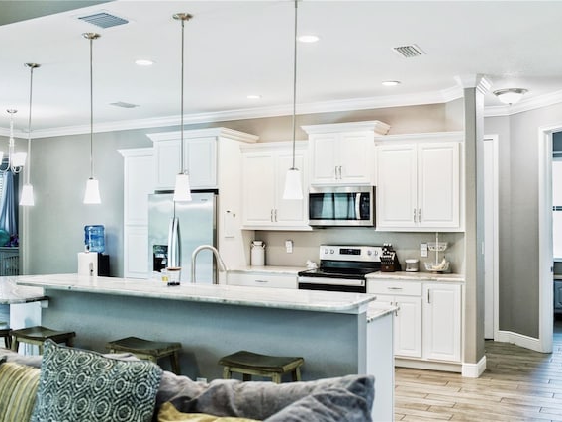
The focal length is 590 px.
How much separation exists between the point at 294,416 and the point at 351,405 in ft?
0.68

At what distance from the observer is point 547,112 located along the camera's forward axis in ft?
19.8

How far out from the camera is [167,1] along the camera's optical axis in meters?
3.39

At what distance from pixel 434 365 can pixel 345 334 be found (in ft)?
9.05

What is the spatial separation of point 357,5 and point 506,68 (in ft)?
6.65

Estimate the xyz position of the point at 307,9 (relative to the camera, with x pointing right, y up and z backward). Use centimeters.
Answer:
(16, 120, -355)

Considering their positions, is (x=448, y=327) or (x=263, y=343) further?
(x=448, y=327)

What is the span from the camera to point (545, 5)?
3.47m

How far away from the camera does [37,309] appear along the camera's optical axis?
4.26 meters

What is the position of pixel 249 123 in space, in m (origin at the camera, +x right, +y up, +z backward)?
(-0.36, 1.02, -6.95)

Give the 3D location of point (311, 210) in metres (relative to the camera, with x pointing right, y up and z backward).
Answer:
(0.31, 0.01, -6.15)

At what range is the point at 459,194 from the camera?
17.9 feet

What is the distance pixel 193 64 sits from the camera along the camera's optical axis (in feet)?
16.2

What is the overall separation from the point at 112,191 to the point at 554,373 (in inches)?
225

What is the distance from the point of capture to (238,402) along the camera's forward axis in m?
2.07

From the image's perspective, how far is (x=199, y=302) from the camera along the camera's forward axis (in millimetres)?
3495

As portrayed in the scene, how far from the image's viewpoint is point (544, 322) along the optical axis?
242 inches

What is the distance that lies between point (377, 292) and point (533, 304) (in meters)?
1.94

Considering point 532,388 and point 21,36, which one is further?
point 532,388

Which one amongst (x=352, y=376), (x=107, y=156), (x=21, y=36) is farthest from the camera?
(x=107, y=156)

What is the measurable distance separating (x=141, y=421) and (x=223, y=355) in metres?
1.35

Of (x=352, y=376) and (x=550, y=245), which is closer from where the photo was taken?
(x=352, y=376)

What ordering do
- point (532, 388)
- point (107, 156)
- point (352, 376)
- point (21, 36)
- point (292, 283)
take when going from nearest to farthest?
point (352, 376), point (21, 36), point (532, 388), point (292, 283), point (107, 156)
